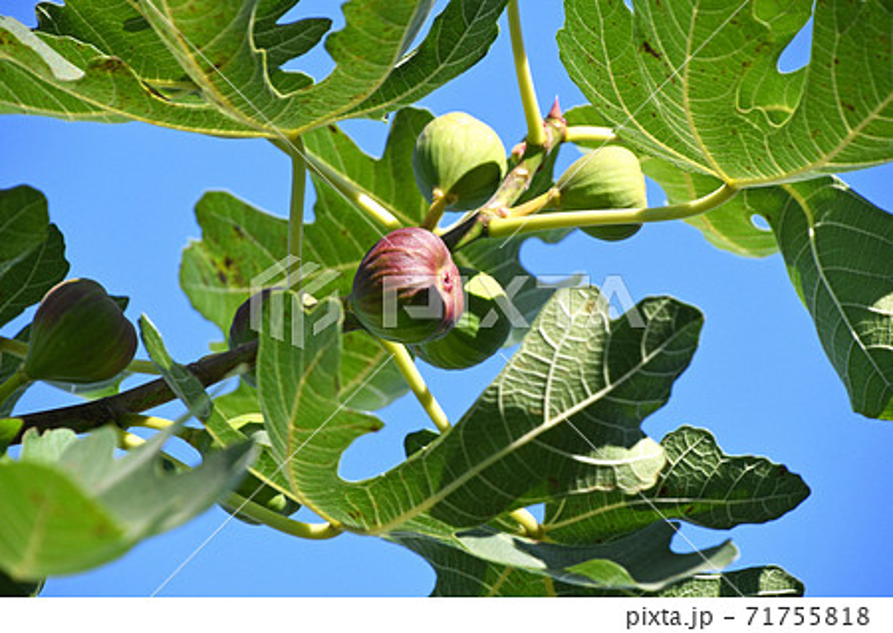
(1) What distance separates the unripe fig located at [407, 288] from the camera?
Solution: 523 millimeters
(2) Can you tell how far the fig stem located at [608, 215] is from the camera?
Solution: 576 millimeters
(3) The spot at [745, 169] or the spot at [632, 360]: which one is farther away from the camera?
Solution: The spot at [745, 169]
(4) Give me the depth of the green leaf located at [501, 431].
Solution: 502 millimeters
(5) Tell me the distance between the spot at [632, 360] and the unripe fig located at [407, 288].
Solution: 91 millimeters
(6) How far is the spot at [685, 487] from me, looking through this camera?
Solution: 527 millimeters
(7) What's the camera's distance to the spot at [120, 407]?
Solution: 518 millimeters
